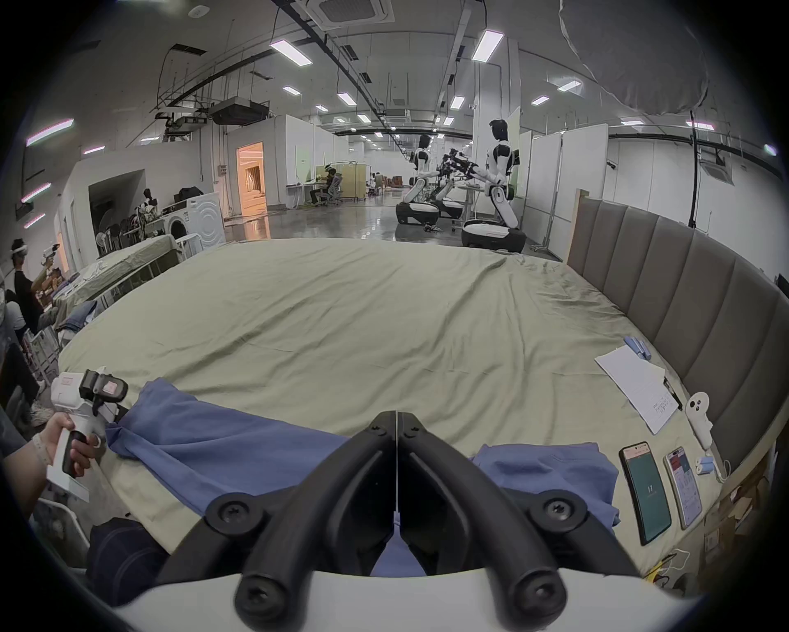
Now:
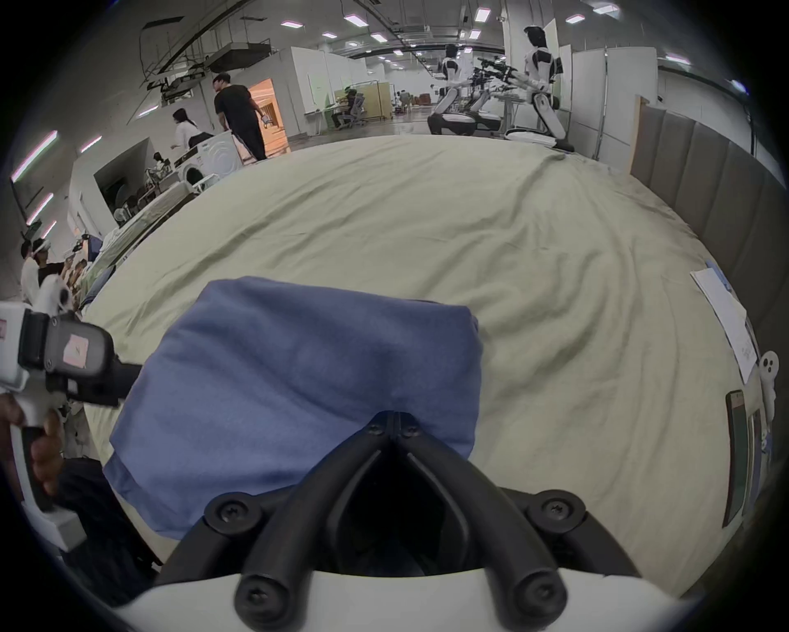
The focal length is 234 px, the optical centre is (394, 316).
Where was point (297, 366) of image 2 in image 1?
[298, 445]
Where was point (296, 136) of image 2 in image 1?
[275, 206]
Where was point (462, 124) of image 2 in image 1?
[427, 214]
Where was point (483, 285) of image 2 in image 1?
[402, 401]
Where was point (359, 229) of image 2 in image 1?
[329, 354]
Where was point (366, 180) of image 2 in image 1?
[335, 301]
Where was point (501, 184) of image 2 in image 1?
[435, 310]
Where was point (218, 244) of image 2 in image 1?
[218, 339]
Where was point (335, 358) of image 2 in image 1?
[319, 442]
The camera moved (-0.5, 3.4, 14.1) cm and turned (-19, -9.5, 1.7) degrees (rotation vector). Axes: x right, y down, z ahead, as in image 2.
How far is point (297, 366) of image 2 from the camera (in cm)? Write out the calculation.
In image 1: (298, 445)
Lens distortion: too large to triangulate
Estimated depth ≈ 12.8 cm
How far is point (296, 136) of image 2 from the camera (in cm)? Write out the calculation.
In image 1: (275, 206)
Lens distortion: too large to triangulate
Estimated depth ≈ 537.0 cm
